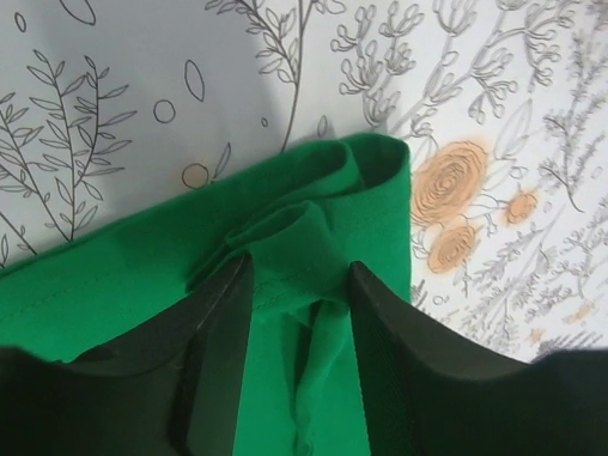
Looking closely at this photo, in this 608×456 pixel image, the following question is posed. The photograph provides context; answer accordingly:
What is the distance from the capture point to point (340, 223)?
0.149 meters

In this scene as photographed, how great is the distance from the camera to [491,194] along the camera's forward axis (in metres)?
0.204

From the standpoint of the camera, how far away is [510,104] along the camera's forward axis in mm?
176

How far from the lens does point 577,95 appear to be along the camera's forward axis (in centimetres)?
19.0

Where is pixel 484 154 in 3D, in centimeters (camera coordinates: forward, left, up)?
(18.7, -7.2, 2.9)

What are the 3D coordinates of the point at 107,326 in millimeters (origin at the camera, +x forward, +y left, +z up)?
(150, 63, -31)

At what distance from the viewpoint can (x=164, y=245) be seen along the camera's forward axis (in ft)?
0.463

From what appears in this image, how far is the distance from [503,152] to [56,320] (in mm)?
174

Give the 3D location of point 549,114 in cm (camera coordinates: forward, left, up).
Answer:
(19.0, -10.0, 4.6)

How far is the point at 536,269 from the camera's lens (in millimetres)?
265

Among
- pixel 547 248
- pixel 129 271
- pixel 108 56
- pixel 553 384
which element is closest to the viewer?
pixel 553 384

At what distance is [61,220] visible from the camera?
128 millimetres

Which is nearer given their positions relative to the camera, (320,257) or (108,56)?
(108,56)

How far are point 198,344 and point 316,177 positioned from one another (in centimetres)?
7.6

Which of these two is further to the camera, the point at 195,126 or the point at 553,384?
the point at 195,126

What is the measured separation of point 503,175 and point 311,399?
132 mm

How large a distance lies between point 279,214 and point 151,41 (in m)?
0.060

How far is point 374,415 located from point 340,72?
0.307 ft

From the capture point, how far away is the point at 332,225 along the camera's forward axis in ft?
0.488

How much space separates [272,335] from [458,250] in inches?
3.78

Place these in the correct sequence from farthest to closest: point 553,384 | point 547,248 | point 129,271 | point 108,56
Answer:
point 547,248 → point 129,271 → point 108,56 → point 553,384

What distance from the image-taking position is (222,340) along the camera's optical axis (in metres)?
0.102
